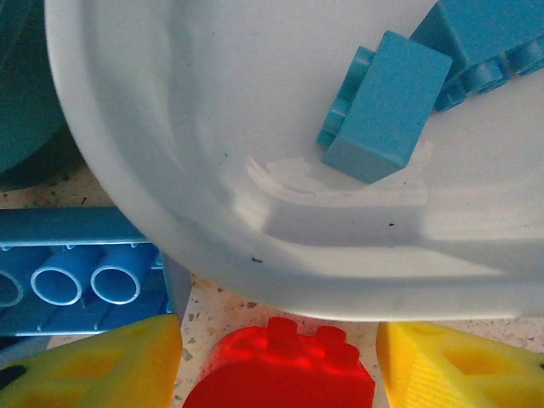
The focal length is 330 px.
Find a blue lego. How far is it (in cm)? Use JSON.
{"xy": [382, 105], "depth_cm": 8.5}
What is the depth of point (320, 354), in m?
0.089
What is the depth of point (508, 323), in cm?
11.6
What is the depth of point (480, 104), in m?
0.116
